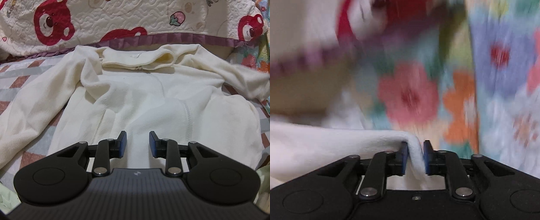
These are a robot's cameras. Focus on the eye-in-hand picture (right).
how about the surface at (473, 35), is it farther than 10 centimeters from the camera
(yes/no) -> yes
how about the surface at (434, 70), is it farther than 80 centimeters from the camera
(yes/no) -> no
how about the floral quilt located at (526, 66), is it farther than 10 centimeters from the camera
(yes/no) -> yes
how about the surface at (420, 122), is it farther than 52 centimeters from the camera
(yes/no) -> no
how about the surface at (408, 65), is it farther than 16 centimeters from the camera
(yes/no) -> yes
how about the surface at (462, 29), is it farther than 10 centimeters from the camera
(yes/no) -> yes
